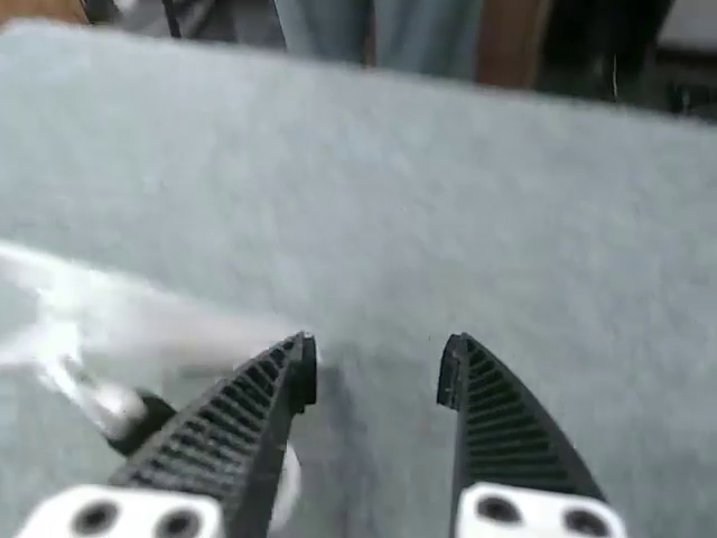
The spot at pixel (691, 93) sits 1.324 m from the camera.
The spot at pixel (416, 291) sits 0.347 m from the camera.
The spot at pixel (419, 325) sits 0.332 m from the camera.
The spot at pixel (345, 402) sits 0.310 m from the camera.
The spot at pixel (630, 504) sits 0.263 m from the camera.
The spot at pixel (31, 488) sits 0.300 m from the camera.
